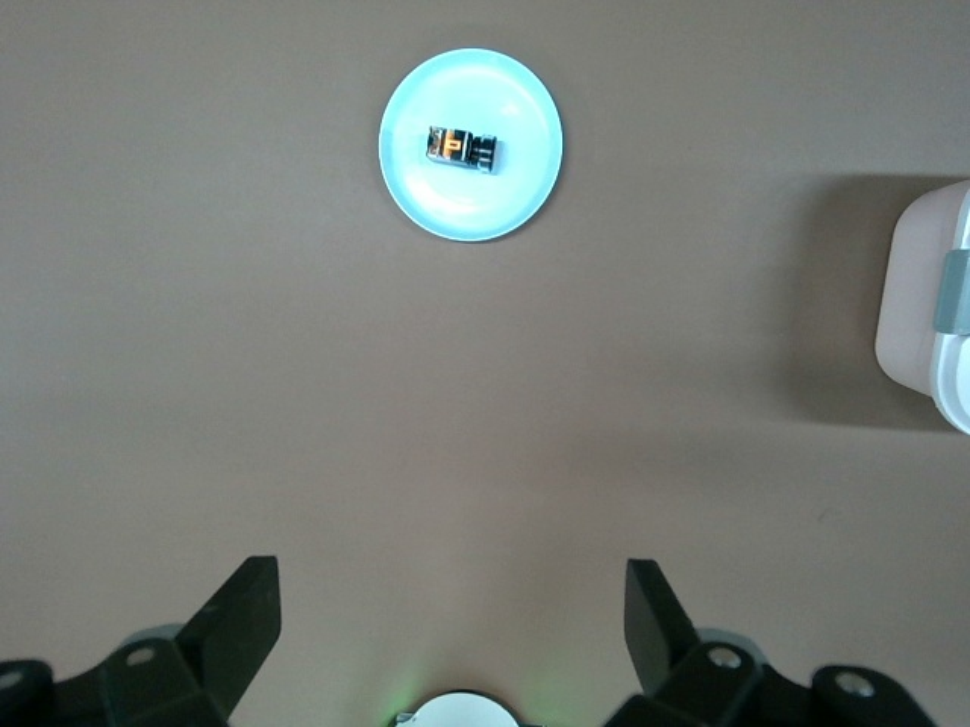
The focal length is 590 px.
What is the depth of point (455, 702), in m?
0.70
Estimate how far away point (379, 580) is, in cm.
69.5
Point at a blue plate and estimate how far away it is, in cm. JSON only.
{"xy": [479, 91], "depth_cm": 58.6}
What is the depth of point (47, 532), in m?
0.72
